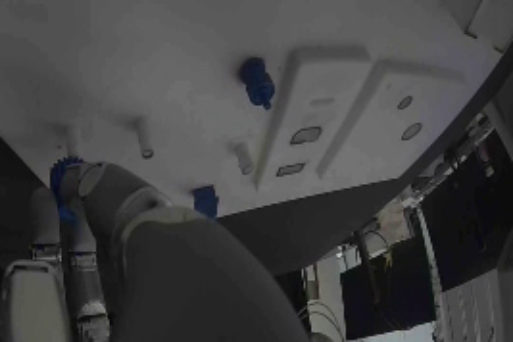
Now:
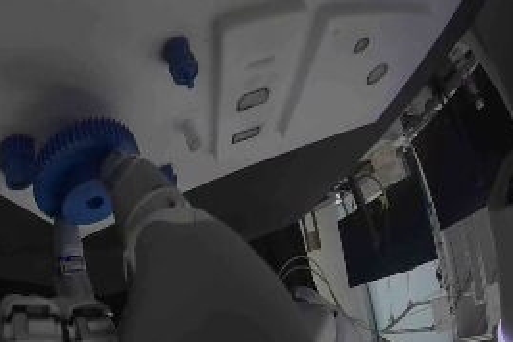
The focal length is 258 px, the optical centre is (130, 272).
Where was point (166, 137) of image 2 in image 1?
[218, 157]
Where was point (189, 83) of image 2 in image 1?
[266, 104]
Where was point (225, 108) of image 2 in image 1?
[280, 139]
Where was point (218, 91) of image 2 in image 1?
[278, 120]
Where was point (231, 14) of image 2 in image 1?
[307, 49]
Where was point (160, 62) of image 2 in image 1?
[236, 79]
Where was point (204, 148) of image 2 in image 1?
[251, 175]
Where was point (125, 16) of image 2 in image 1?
[218, 23]
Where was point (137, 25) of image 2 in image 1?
[225, 36]
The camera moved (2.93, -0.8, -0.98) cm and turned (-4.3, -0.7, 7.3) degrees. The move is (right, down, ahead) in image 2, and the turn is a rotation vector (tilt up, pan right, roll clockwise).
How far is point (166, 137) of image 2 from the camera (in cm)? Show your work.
Same point in image 1: (218, 157)
Lens distortion: too large to triangulate
Depth by eye ≈ 17.7 cm
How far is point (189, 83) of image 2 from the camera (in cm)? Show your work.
Same point in image 1: (266, 104)
Lens distortion: too large to triangulate
Depth by eye ≈ 11.0 cm
